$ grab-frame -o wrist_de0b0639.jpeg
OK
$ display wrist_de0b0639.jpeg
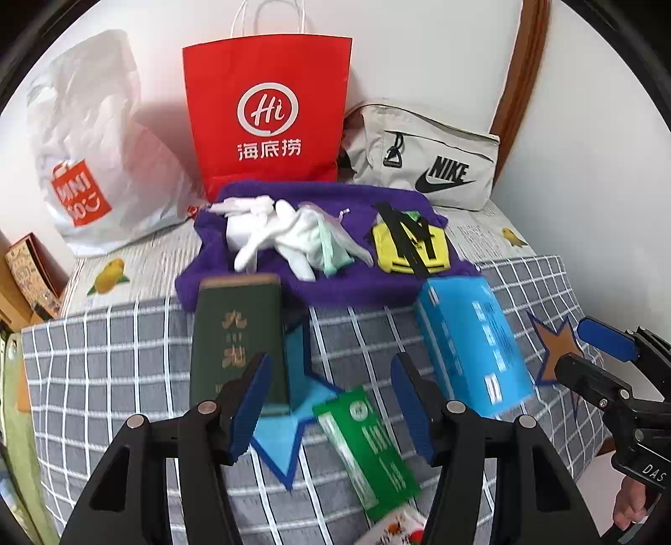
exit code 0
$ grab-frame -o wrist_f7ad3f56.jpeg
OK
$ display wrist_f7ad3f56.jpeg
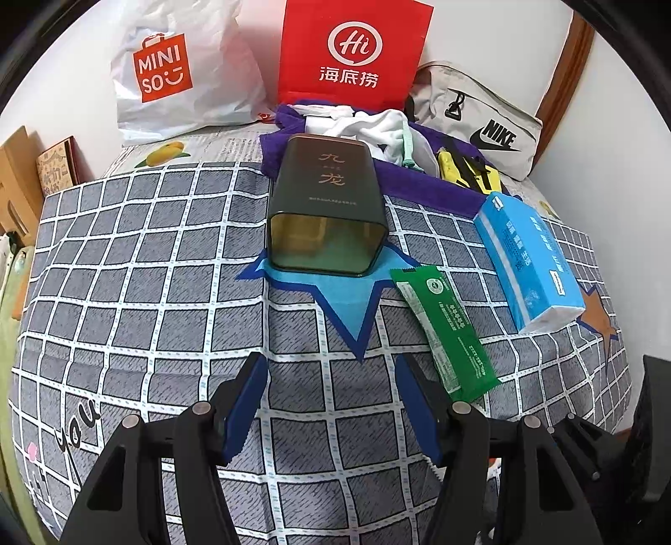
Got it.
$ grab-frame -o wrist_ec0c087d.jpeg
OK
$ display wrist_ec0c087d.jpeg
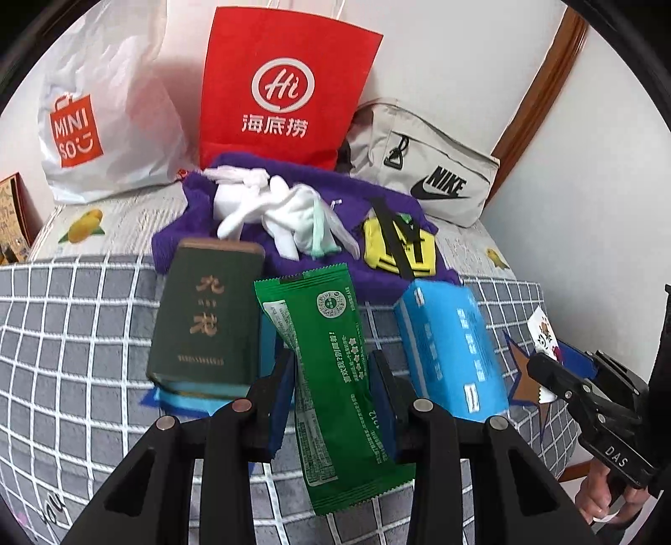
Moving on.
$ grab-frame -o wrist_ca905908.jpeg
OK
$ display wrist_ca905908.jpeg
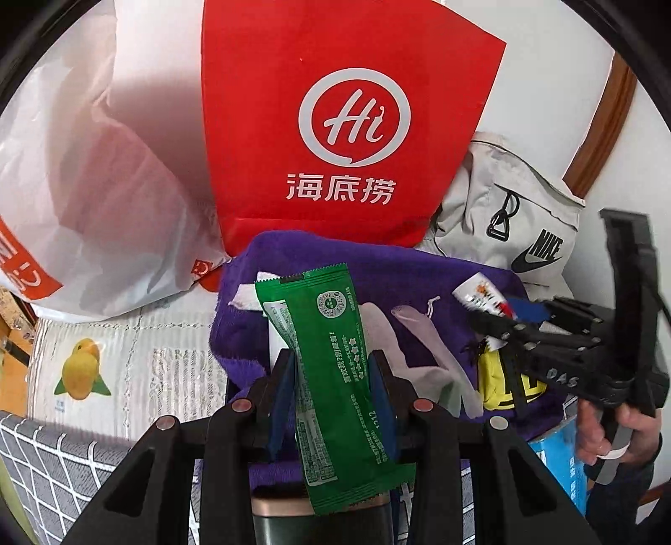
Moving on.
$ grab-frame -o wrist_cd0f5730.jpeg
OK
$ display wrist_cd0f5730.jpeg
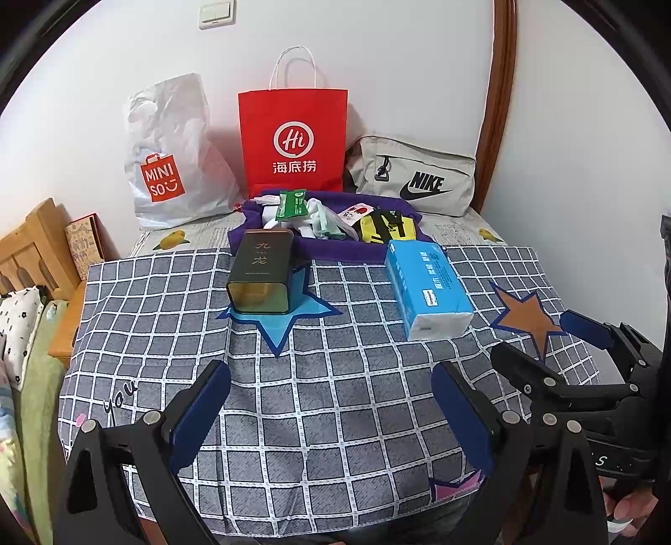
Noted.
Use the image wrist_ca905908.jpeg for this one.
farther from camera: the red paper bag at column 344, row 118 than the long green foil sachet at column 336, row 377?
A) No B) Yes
B) Yes
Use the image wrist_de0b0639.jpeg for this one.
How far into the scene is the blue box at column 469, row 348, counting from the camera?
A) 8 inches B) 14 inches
A) 8 inches
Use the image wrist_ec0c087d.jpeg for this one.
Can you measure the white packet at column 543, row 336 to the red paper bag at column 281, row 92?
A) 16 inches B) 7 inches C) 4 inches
A) 16 inches
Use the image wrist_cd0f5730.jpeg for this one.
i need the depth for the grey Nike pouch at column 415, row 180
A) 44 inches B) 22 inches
B) 22 inches
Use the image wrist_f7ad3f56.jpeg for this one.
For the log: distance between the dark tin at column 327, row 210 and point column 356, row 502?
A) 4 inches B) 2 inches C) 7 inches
C) 7 inches
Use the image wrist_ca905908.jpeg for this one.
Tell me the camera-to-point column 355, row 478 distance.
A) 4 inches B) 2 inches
A) 4 inches
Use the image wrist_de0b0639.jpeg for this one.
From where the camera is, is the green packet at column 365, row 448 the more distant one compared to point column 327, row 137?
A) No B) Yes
A) No
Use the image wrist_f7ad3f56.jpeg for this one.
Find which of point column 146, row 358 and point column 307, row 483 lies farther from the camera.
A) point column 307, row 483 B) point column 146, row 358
B) point column 146, row 358
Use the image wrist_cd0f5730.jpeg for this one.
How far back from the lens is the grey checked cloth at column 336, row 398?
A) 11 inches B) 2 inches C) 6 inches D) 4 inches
A) 11 inches
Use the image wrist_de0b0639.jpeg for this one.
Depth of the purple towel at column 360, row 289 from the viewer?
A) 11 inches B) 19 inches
A) 11 inches
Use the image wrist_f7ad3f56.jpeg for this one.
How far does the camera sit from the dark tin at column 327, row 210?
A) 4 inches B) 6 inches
B) 6 inches
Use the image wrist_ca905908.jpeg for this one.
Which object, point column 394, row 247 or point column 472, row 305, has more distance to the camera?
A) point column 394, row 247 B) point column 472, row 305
A) point column 394, row 247
